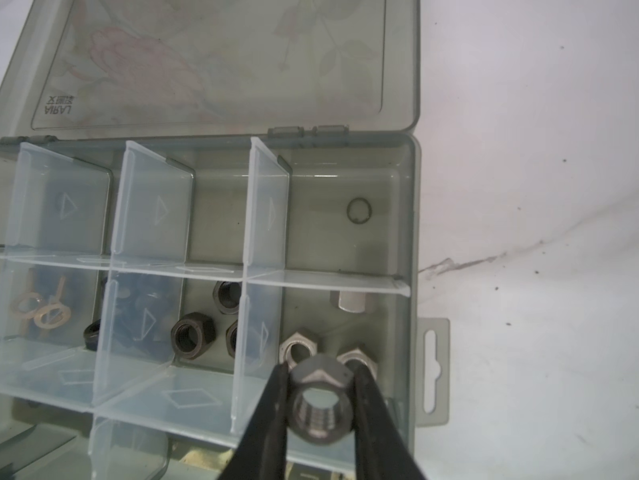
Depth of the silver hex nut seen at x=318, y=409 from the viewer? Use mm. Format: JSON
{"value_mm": 92}
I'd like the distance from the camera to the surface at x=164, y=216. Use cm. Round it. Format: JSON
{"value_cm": 17}
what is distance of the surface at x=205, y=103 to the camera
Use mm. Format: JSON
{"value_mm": 192}
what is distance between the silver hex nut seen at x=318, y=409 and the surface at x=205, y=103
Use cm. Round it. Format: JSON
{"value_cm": 20}
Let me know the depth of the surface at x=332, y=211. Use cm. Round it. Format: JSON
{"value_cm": 17}
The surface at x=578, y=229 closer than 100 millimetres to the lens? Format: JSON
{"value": false}
